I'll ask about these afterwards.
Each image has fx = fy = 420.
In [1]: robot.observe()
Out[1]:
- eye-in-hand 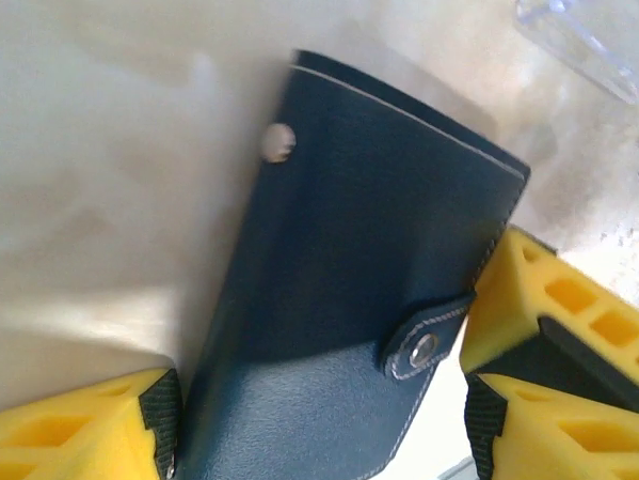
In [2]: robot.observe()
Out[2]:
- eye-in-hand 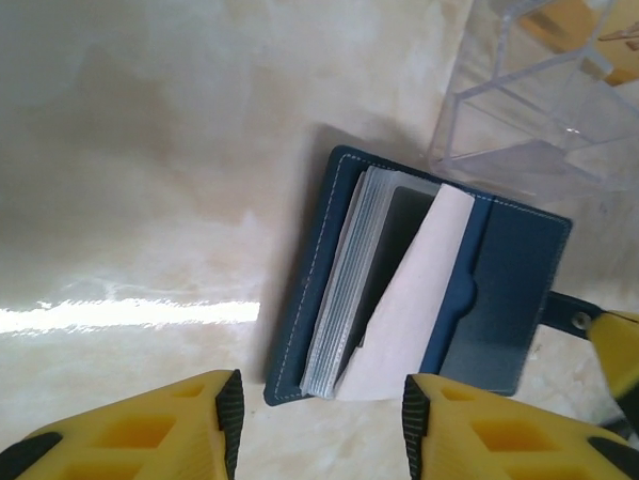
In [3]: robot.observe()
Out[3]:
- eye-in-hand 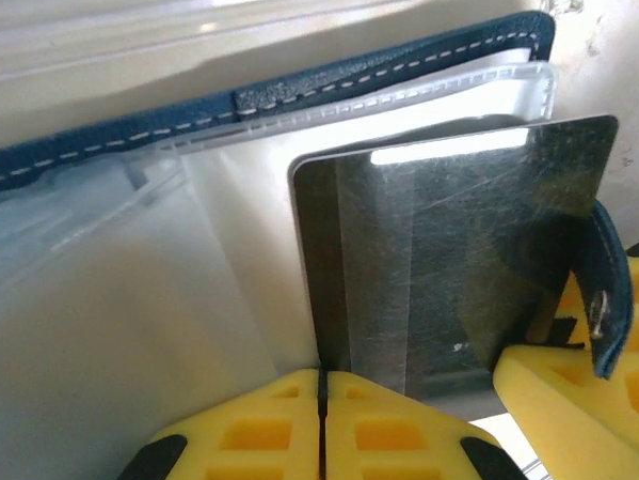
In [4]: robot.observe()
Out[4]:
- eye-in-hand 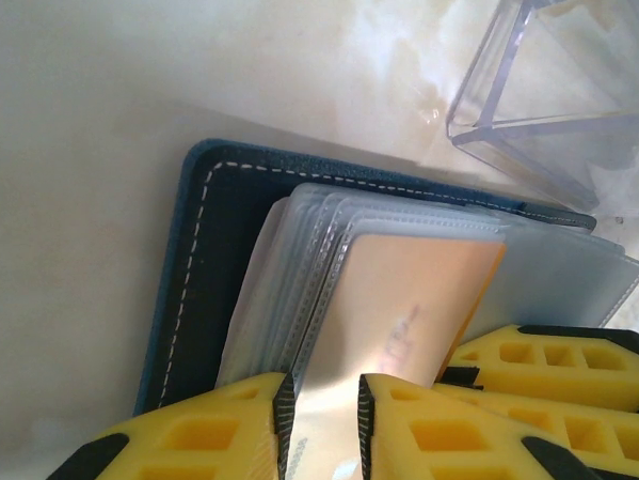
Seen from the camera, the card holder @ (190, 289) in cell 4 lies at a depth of 7.4 cm.
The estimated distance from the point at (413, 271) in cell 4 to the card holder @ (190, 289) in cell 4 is 5.1 cm.
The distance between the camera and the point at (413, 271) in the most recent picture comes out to 9.8 cm.
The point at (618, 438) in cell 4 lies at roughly 10.0 cm from the camera.
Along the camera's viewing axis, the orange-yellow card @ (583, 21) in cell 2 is 16.5 cm out.
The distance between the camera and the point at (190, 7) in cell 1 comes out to 6.5 cm.
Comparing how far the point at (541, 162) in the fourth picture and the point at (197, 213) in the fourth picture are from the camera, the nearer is the point at (197, 213) in the fourth picture.
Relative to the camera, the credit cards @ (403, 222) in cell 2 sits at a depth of 15.9 cm.
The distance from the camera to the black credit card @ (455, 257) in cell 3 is 8.0 cm.
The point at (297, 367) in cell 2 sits 16.6 cm from the camera.
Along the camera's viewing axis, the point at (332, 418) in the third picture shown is 6.9 cm out.
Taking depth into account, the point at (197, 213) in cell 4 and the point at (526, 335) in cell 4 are 11.5 cm apart.
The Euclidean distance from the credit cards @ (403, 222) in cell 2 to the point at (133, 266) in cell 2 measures 9.5 cm.
